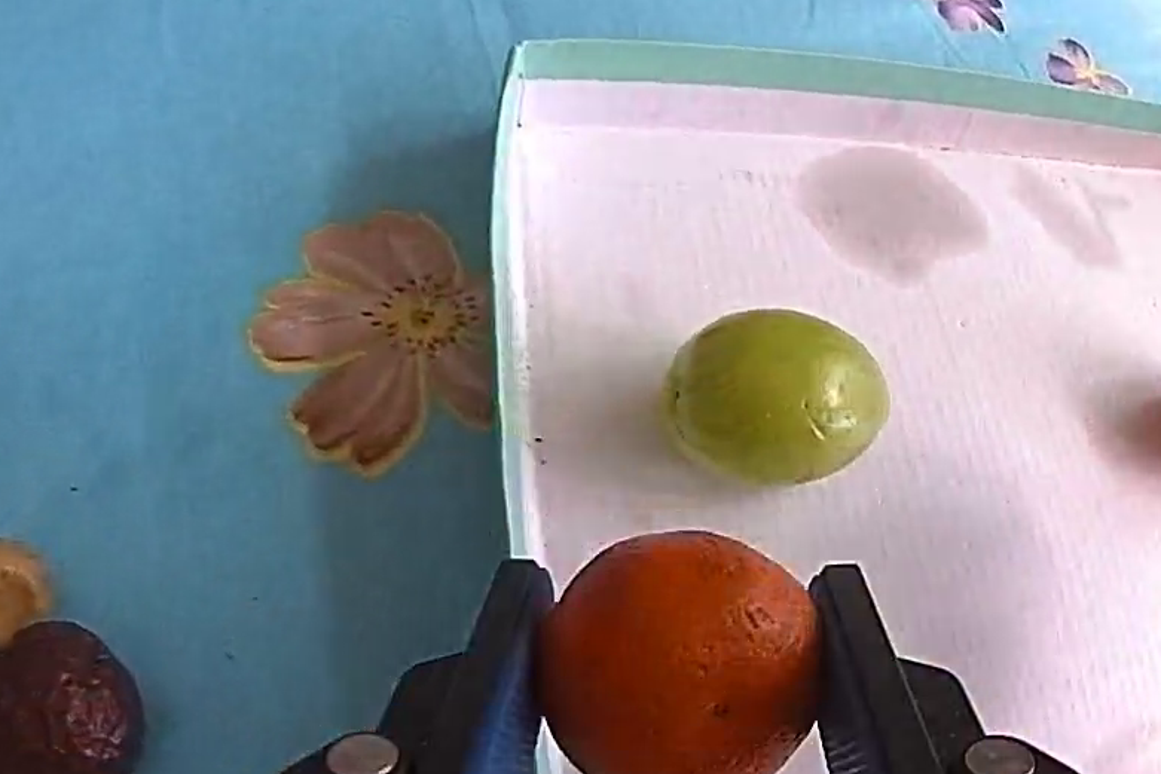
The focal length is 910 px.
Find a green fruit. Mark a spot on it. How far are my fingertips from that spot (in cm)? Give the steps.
Where the fingertips would meet: pixel (667, 584), depth ≈ 13.1 cm
Green fruit: pixel (773, 392), depth ≈ 18.5 cm
Forward = object depth − fingertip depth = 18.5 − 13.1 = 5.4 cm
Right of the fingertips ≈ 2.2 cm
Down from the fingertips ≈ -2.6 cm
Distance = √(forward² + right² + down²) = √(5.4² + 2.2² + (-2.6)²) = 6.4 cm
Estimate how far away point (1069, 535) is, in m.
0.22
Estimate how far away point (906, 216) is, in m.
0.27
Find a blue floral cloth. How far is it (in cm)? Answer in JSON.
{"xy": [136, 70], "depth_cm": 24.0}
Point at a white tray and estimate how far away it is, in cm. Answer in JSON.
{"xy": [953, 89], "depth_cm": 26.6}
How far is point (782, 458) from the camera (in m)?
0.19
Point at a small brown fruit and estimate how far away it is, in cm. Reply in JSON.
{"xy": [5, 590], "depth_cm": 14.7}
